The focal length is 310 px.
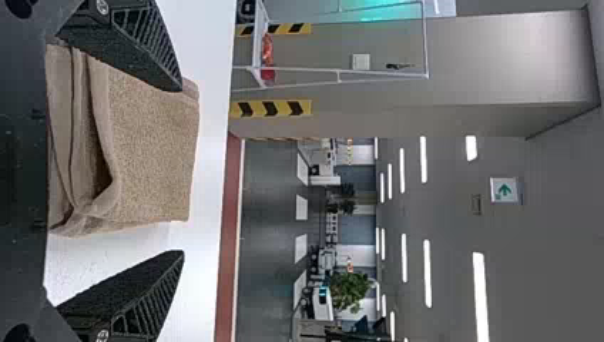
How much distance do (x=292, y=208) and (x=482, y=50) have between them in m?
4.738

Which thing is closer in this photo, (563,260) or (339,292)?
(563,260)

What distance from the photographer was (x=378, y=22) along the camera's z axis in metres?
2.290

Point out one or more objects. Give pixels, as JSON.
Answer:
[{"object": "towel", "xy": [146, 143]}]

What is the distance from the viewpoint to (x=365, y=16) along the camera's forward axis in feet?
7.566

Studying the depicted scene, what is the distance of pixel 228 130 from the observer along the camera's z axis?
2868 millimetres

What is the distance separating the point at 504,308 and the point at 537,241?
3.186 feet

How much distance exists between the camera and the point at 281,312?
16.800 ft

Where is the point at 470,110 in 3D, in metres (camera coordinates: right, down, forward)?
(1.167, -0.422, 2.186)

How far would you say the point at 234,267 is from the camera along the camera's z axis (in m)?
3.103

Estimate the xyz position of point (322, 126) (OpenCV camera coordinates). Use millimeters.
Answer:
(134, -366, 2599)

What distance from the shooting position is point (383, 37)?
2255 mm

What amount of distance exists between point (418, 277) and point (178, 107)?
24.415ft

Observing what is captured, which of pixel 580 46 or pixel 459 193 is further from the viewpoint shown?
pixel 459 193

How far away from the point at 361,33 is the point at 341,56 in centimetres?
23.0

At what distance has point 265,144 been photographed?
13.973ft

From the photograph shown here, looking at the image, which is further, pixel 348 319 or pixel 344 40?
pixel 348 319

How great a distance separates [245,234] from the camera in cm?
346.4
